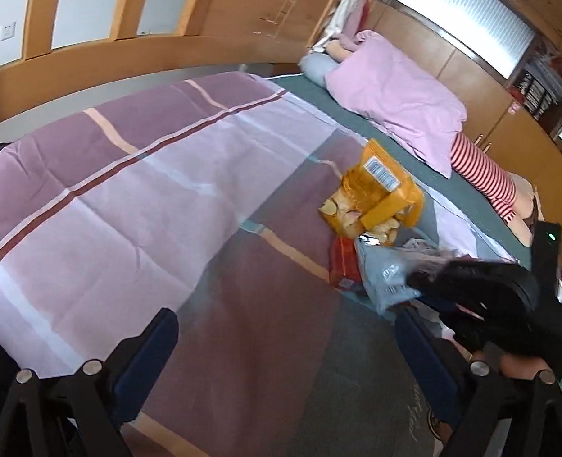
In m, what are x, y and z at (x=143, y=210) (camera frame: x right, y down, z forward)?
(-0.127, -0.017, 0.232)

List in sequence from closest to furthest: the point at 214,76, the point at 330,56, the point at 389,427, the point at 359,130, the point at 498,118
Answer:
the point at 389,427 → the point at 214,76 → the point at 359,130 → the point at 330,56 → the point at 498,118

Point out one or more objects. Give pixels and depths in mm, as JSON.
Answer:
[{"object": "striped bedsheet", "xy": [116, 197], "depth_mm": 228}, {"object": "striped doll", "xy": [485, 170], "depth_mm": 842}, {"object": "pink pillow", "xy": [396, 98], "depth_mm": 727}, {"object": "chip bag", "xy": [373, 197], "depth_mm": 282}]

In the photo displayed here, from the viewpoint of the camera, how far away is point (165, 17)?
0.32 metres

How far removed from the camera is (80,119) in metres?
0.26

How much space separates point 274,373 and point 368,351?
0.317ft

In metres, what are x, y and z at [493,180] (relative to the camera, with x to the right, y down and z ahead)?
(0.834, -0.196, 0.839)

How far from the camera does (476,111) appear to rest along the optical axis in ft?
3.31

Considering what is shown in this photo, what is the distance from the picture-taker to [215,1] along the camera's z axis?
14.37 inches

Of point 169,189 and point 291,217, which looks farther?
point 291,217

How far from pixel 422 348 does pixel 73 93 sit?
44.1 cm

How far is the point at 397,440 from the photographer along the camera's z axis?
0.17 metres

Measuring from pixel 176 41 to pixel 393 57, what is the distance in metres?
0.76

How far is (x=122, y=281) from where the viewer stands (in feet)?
0.60

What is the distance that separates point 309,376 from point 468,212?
0.69 meters

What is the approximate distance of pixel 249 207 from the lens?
29.2 centimetres

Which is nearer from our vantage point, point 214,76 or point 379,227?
point 379,227

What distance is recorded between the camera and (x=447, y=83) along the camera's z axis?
1.01 m
